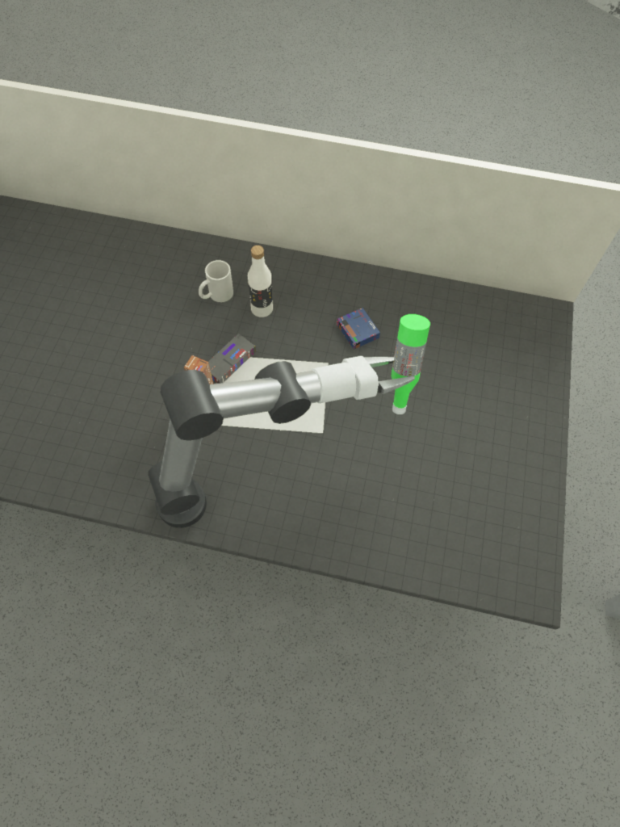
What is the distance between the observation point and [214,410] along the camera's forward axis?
109.8 centimetres

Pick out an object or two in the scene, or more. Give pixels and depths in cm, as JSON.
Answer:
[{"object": "bottle", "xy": [260, 284], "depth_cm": 162.6}, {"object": "mug", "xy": [218, 286], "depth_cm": 170.7}]

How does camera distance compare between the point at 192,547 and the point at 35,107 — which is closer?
the point at 35,107

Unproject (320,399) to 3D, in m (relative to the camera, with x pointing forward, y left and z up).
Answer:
(1.289, -0.020, 0.028)

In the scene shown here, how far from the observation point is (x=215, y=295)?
174.4 cm

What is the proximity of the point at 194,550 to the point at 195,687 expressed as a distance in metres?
0.414

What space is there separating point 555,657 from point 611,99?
271.7 centimetres

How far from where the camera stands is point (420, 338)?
1.290 m

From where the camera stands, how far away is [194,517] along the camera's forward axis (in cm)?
144.4

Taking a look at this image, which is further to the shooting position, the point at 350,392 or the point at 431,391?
the point at 431,391

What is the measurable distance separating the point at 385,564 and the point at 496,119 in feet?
8.294

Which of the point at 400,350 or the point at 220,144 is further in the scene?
the point at 220,144

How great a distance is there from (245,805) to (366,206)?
1656 millimetres

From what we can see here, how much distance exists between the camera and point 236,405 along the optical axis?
116.3cm

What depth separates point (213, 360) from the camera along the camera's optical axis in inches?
64.72

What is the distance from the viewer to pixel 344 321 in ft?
5.620

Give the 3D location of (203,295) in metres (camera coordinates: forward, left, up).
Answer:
(1.729, 0.287, 0.318)

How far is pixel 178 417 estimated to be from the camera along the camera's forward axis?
1087 mm
